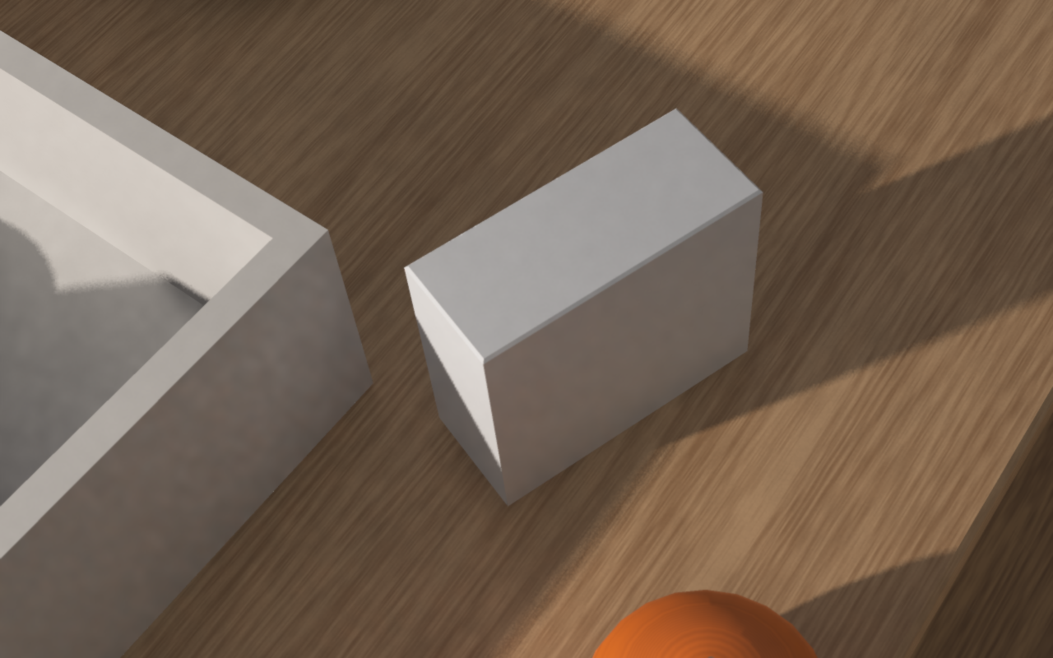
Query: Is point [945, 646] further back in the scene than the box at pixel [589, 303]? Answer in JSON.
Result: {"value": true}
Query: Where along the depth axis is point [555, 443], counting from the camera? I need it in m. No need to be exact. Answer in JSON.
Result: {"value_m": 0.41}
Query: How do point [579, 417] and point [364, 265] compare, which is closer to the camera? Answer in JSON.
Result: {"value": "point [579, 417]"}
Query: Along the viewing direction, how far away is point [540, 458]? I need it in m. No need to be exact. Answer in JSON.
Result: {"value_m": 0.41}
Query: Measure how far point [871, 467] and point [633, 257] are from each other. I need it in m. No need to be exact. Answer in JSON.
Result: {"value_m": 0.10}
